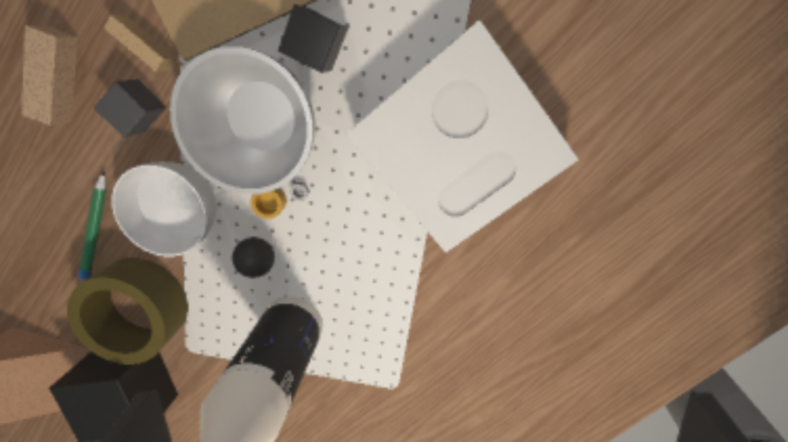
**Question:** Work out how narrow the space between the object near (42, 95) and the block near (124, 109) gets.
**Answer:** 1.7 in

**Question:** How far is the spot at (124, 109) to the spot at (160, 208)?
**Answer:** 4.2 in

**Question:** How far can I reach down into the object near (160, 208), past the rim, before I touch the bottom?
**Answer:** 1.2 in

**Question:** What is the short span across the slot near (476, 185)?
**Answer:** 1.2 in

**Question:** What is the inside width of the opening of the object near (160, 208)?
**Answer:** 3.5 in

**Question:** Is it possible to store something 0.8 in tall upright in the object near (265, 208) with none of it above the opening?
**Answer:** no

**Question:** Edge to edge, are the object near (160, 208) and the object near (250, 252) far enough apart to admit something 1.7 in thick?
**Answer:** no

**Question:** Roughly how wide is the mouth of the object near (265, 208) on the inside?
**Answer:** 0.9 in

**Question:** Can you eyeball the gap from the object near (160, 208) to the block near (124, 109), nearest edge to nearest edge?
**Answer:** 1.1 in

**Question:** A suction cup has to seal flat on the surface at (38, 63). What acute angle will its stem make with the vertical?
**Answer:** 0 deg

